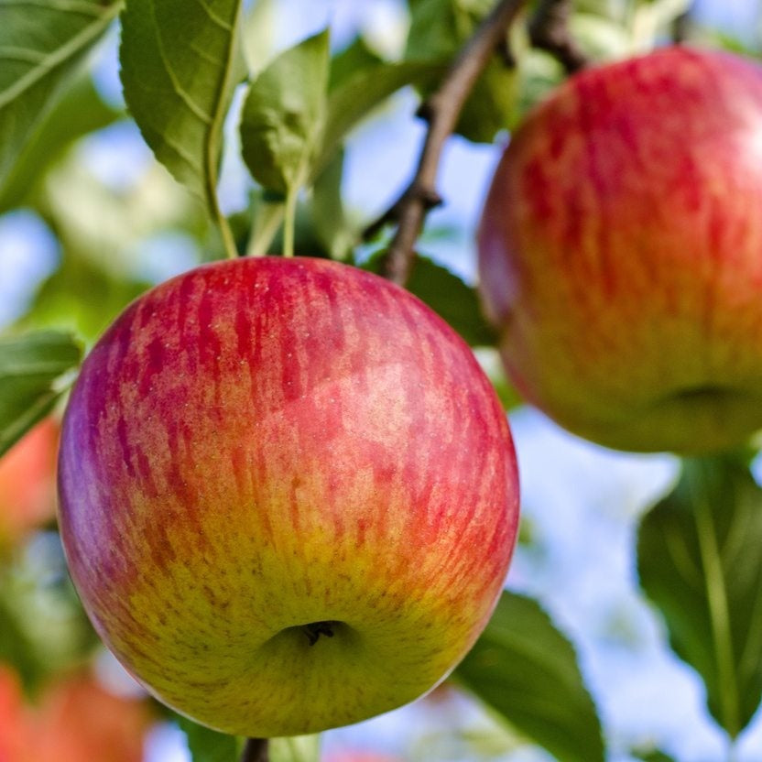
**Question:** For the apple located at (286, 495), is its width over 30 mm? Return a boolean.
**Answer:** true

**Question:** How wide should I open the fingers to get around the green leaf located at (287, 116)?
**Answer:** Somewhere near 15 mm.

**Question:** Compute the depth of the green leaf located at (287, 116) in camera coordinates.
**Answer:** Its depth is about 318 mm.

